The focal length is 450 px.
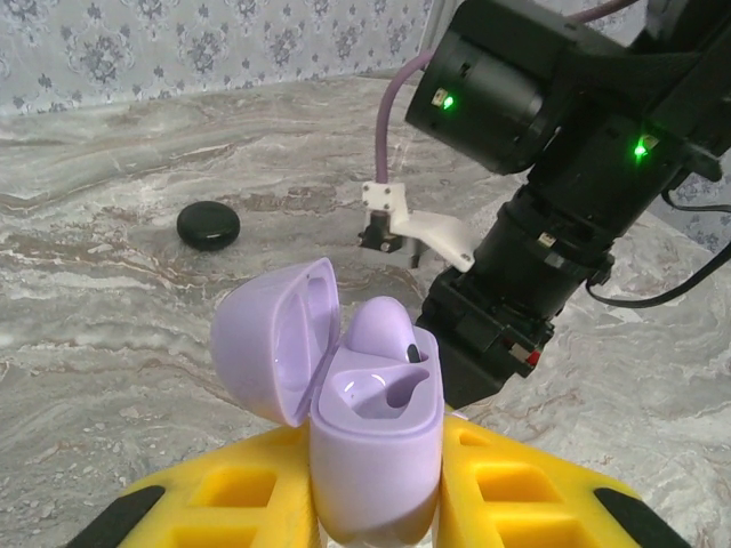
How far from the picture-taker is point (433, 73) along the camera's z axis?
198 millimetres

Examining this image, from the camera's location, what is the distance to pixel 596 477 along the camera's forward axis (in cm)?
6.3

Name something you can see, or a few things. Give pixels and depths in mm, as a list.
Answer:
- pale purple charging case (376,451): 58 mm

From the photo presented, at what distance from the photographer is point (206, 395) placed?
27.6cm

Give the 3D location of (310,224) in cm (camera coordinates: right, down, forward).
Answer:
(-5.6, -4.6, 41.4)

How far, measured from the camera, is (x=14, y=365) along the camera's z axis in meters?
0.262

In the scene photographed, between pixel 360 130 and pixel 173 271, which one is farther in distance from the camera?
pixel 360 130

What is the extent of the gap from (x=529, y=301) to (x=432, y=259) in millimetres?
189

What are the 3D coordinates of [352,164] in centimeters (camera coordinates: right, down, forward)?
(-2.1, -12.3, 50.2)

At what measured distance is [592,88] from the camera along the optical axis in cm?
18.7

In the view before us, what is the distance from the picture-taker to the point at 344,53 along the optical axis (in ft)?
2.269

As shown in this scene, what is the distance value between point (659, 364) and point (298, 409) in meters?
0.418

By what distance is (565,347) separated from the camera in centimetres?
37.7

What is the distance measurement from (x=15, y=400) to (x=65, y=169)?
0.745 ft

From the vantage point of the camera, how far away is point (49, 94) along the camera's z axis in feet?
1.510

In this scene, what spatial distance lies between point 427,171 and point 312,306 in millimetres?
468

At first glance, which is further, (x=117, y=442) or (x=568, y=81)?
(x=117, y=442)

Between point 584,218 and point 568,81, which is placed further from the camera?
point 584,218
